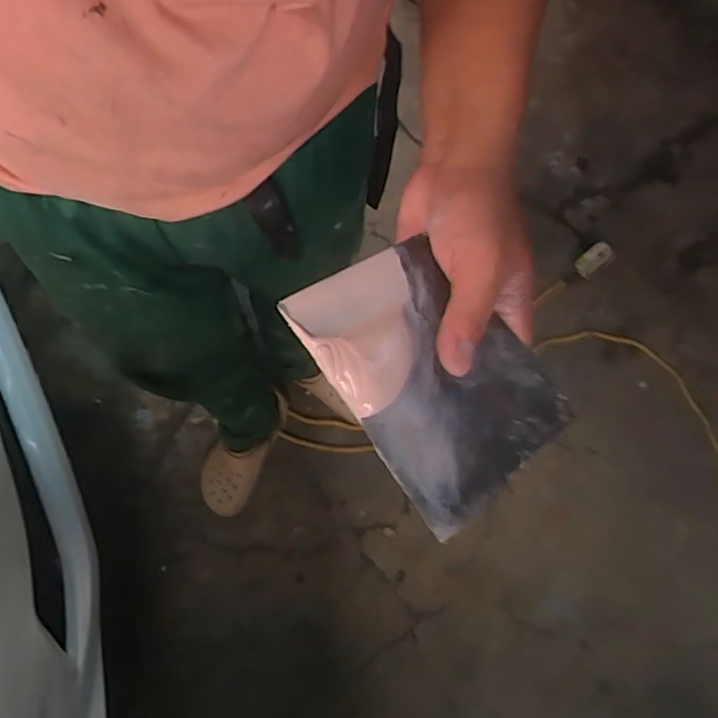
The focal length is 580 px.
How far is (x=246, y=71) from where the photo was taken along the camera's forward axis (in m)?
0.29

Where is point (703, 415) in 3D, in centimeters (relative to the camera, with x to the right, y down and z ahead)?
(73.8, 12.0, 123.6)

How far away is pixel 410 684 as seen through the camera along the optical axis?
3.879 feet

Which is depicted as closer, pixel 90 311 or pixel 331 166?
pixel 331 166

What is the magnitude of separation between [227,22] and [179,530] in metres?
1.17

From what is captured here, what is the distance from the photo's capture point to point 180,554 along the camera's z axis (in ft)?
4.10

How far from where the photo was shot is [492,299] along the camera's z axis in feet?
0.96

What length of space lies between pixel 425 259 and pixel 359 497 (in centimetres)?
106.3

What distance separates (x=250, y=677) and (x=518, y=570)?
599 millimetres

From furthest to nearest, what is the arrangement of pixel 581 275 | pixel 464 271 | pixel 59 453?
1. pixel 581 275
2. pixel 59 453
3. pixel 464 271

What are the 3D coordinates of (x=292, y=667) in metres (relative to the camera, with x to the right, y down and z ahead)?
(-0.140, 0.645, 1.205)

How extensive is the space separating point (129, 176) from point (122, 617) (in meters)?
1.10

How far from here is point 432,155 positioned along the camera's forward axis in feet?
1.05

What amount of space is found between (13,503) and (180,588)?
1.819 feet

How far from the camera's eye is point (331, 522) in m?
1.24

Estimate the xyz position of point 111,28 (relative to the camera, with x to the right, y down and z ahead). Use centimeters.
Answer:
(-10.1, -13.5, 23.6)

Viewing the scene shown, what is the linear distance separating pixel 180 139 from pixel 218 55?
0.174ft

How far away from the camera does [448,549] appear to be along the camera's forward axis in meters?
1.29

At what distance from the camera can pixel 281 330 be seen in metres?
1.03

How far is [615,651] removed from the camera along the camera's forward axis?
1.27 meters

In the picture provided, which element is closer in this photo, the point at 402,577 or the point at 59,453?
the point at 59,453

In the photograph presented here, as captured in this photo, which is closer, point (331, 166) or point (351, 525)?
point (331, 166)

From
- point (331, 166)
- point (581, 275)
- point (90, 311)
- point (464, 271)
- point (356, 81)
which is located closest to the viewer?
point (464, 271)
